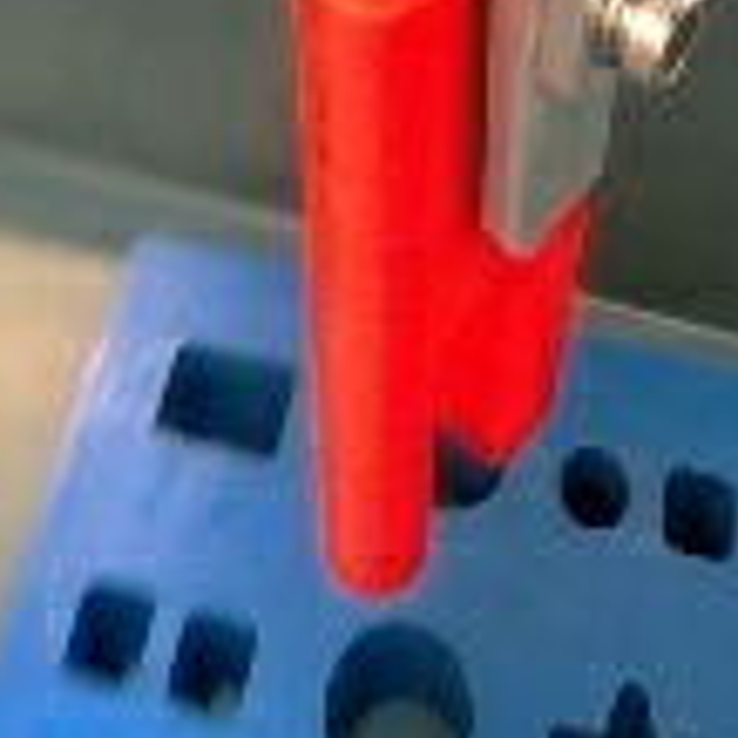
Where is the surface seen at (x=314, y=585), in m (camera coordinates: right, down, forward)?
(-0.016, 0.049, 0.322)

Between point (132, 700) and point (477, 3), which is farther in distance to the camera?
point (132, 700)

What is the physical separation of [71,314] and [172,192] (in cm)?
6.0

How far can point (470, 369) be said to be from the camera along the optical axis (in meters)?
0.18

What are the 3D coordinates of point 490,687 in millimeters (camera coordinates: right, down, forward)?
(35, 69, 306)

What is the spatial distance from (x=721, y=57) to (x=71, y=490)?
0.24 meters

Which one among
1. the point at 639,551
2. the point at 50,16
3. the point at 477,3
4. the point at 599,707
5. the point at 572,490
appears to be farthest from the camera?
the point at 50,16

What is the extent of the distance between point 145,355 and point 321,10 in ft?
0.85

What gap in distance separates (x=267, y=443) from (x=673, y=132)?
0.559ft

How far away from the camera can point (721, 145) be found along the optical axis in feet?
1.23

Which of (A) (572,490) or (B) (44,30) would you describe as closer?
(A) (572,490)

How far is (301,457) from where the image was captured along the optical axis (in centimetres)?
34.1

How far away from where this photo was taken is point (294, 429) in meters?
0.35

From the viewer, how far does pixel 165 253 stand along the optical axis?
0.38 metres

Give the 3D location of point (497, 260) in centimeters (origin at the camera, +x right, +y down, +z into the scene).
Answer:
(1.8, -1.2, 14.9)

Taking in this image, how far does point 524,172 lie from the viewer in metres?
0.13

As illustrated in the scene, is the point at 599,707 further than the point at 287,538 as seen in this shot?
No

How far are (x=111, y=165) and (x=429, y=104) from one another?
0.36m

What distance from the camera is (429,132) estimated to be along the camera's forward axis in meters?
0.12

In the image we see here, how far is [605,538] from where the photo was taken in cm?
32.4

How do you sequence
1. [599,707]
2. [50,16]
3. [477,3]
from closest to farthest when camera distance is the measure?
1. [477,3]
2. [599,707]
3. [50,16]

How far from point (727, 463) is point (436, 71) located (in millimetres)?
246

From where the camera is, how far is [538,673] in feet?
1.01
